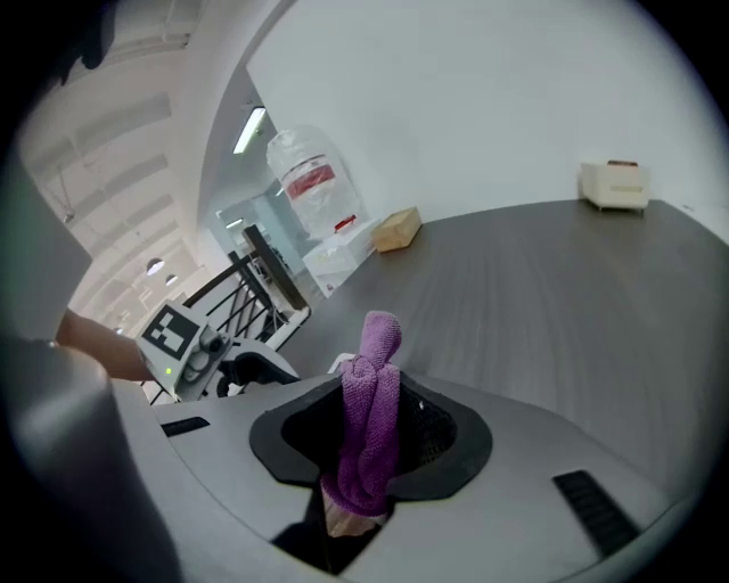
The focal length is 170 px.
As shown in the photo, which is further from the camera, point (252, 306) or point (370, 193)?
point (252, 306)

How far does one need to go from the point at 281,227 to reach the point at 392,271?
14.295 ft

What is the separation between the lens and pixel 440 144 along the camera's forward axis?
1.522 ft

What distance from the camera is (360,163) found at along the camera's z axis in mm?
626

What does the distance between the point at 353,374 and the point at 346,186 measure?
0.691 meters

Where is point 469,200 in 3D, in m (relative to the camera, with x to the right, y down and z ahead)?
(0.360, -0.323, 0.542)

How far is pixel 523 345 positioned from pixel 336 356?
0.264 m

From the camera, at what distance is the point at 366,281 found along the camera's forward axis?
1.489 feet

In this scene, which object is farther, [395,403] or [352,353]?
[352,353]

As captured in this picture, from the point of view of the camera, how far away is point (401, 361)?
0.703 ft

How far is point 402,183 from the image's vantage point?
615mm

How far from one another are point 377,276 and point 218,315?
2.491 meters

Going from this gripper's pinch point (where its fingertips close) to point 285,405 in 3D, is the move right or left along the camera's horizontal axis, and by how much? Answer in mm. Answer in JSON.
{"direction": "left", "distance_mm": 27}

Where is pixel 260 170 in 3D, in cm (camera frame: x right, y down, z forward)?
(-244.5, -258.5, 290.4)

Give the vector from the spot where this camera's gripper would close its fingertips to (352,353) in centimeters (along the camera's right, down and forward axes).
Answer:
(-2.4, 5.1, 15.5)

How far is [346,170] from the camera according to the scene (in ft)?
2.183

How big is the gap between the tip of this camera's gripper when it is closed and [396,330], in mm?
35

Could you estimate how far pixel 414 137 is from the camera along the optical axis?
0.484 metres

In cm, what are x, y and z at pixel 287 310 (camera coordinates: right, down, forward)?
(-103.7, 26.9, 196.3)

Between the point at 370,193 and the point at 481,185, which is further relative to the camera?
the point at 370,193

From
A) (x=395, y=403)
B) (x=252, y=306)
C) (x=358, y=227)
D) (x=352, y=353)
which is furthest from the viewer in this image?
(x=252, y=306)

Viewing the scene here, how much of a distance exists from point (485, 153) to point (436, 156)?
0.169m

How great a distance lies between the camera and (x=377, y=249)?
1.915 ft

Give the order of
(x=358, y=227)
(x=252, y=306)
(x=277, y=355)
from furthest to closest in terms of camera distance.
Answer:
(x=252, y=306)
(x=358, y=227)
(x=277, y=355)

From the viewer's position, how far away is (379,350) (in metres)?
0.106

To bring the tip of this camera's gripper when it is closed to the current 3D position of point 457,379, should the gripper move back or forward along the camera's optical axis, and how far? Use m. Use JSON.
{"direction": "forward", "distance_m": 0.056}

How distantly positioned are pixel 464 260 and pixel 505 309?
0.165m
